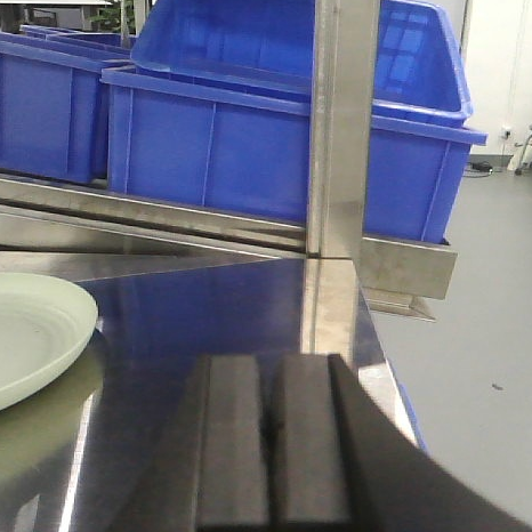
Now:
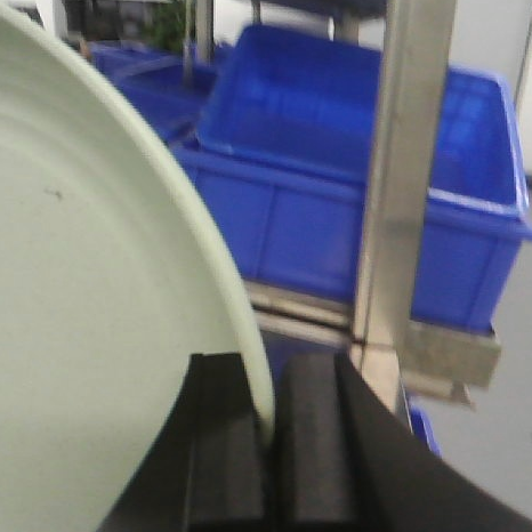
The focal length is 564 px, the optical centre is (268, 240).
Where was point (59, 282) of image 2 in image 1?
out of view
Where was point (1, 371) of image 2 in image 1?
out of view
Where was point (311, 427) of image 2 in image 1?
on the gripper
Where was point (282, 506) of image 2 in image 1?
on the gripper
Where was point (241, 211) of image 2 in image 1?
[184, 134]
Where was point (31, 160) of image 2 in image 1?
out of view
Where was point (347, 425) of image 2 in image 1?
on the gripper
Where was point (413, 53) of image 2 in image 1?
out of view
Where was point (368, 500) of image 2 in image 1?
on the gripper
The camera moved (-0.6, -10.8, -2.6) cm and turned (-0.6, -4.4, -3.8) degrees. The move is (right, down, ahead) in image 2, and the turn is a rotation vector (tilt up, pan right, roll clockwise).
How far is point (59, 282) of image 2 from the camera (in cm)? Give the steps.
Match in image 1: out of view, so can't triangulate
Depth by eye ≈ 14.5 cm
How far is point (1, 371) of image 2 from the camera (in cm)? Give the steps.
Match in image 1: out of view, so can't triangulate
Depth by eye ≈ 15.5 cm
